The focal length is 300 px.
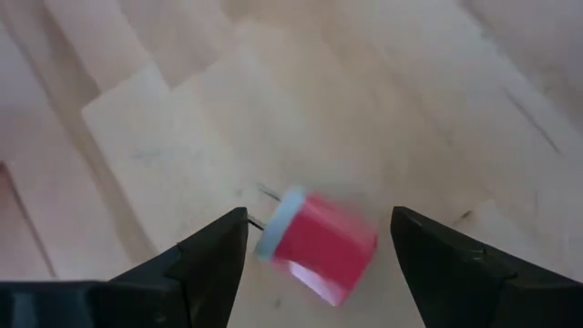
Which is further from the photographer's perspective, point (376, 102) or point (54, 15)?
point (54, 15)

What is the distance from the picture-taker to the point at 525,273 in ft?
0.197

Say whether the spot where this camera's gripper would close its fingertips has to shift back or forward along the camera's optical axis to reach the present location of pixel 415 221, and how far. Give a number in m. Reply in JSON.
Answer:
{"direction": "back", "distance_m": 0.020}

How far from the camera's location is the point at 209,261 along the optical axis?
69 mm

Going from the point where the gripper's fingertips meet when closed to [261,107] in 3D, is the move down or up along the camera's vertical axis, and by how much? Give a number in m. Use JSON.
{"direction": "up", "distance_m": 0.047}

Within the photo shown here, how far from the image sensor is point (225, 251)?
80 mm

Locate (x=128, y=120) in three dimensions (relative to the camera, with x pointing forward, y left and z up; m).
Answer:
(0.144, 0.081, 0.023)

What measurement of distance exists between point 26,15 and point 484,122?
9.48 inches

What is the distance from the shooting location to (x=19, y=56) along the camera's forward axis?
15.6 centimetres

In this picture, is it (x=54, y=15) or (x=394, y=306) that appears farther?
(x=54, y=15)

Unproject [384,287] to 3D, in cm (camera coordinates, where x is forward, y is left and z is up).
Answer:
(12.0, -3.7, -5.0)

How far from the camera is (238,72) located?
14.4 cm

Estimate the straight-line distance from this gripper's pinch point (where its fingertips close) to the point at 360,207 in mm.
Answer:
25

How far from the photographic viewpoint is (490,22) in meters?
0.136

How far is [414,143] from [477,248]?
0.214 feet

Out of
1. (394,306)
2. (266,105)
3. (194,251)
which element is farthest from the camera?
(266,105)

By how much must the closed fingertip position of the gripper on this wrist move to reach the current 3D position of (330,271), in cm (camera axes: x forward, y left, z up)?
(-1.0, -0.2, -1.7)

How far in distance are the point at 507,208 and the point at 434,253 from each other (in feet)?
0.220

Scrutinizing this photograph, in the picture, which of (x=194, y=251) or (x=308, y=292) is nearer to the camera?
(x=194, y=251)

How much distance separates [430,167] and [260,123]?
0.078 metres

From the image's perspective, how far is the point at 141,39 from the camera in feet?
0.498

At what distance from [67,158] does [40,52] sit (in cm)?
6.3

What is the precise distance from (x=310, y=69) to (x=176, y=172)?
0.261 feet

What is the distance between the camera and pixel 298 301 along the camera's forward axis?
12.3 cm

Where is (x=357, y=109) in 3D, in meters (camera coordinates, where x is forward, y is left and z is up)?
(0.135, -0.029, 0.026)

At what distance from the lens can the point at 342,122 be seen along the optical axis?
13.4cm

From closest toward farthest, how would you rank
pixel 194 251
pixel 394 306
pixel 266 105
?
pixel 194 251 → pixel 394 306 → pixel 266 105
